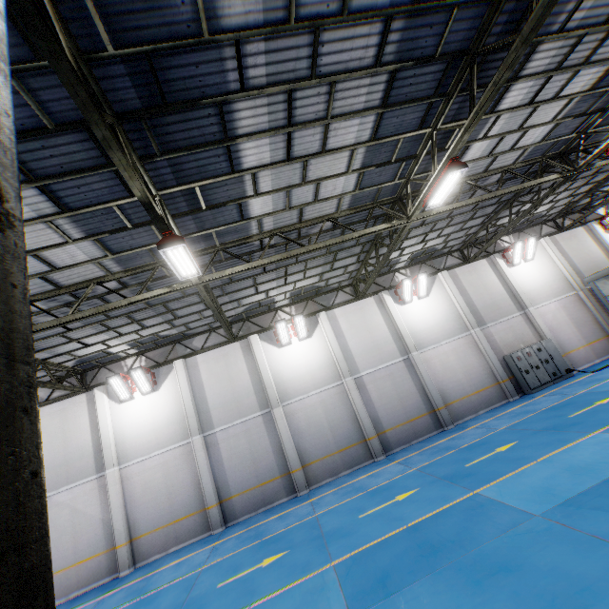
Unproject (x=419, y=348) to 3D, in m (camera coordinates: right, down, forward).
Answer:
(6.43, 2.48, 17.08)

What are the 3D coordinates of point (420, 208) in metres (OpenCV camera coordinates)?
(3.86, -3.19, 10.16)

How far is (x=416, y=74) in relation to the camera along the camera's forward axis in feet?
22.4

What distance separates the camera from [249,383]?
15820 millimetres

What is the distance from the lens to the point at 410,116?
790 centimetres

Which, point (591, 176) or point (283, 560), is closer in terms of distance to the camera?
point (283, 560)

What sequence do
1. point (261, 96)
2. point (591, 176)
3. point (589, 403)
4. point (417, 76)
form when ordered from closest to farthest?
point (261, 96) < point (417, 76) < point (589, 403) < point (591, 176)

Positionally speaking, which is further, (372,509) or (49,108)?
(372,509)

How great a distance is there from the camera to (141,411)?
15.0 metres

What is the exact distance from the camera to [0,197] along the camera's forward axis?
4.86 ft

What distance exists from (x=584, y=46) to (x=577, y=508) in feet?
35.8

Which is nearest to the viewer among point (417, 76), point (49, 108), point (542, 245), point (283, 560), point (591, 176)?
point (49, 108)

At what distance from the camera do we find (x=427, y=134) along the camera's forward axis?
28.6 ft

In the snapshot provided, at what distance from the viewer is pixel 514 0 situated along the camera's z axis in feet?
20.0

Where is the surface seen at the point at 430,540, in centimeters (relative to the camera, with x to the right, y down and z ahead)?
(268, 504, 648)

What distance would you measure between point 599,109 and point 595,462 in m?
11.7

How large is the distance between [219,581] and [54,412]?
11.8m

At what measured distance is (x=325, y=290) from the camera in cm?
1784

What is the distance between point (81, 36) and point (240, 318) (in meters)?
13.4

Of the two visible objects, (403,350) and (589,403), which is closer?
(589,403)

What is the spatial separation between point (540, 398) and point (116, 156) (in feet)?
60.7

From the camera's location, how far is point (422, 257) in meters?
18.6

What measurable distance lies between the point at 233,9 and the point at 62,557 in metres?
19.5
